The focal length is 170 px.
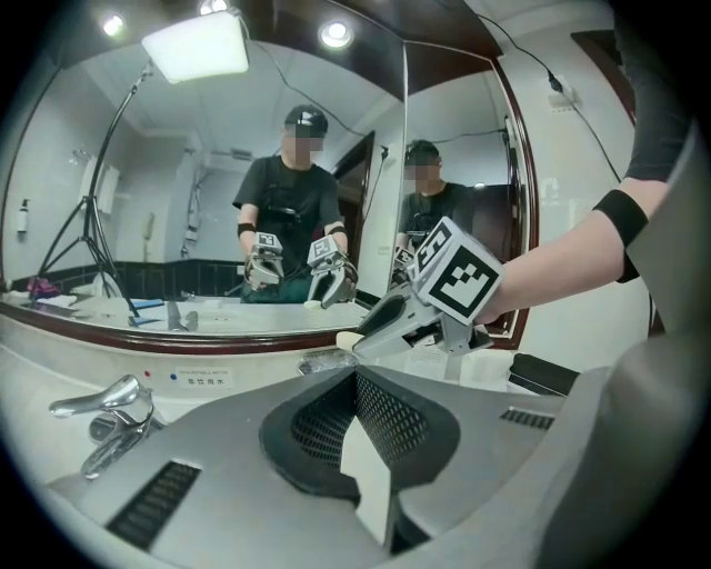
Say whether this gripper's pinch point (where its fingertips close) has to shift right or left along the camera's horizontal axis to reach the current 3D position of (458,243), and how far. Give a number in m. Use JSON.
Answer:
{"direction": "right", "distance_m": 0.079}

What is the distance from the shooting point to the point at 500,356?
302mm

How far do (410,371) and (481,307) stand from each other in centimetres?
26.1

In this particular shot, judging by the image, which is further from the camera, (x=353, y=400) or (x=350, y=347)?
(x=350, y=347)

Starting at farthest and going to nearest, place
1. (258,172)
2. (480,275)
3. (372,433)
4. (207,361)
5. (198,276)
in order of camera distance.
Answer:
(198,276) → (258,172) → (207,361) → (480,275) → (372,433)

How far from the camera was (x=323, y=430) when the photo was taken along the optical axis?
0.070 m

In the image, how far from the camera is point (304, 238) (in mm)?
831

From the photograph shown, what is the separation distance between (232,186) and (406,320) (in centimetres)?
253.0

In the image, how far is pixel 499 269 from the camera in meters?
0.121

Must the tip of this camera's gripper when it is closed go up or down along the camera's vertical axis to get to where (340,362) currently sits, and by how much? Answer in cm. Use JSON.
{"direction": "down", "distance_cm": 9.5}

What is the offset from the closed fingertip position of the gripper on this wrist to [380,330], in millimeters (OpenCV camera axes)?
(27, 6, 94)

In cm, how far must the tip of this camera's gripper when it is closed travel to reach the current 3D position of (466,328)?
11.8

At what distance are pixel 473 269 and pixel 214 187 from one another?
260.7 cm

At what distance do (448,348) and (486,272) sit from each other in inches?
3.63

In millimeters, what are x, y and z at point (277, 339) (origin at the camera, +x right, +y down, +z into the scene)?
(-129, 97, 267)

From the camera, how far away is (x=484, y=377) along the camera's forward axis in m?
0.301

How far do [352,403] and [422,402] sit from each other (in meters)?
0.054

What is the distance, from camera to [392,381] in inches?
3.31

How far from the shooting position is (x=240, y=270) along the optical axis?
201.6 cm

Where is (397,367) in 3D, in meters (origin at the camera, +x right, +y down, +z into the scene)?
(0.110, 0.207, 0.378)

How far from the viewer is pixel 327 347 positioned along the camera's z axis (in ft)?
1.024

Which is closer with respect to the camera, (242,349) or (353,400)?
(353,400)

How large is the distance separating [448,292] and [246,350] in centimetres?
29.7

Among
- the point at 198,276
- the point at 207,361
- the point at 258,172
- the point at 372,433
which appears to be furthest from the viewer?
the point at 198,276

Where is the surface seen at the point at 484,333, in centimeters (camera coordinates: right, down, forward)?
(17.9, 6.9, 18.6)

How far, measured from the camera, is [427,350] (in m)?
0.333

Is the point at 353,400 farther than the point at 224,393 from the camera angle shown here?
No
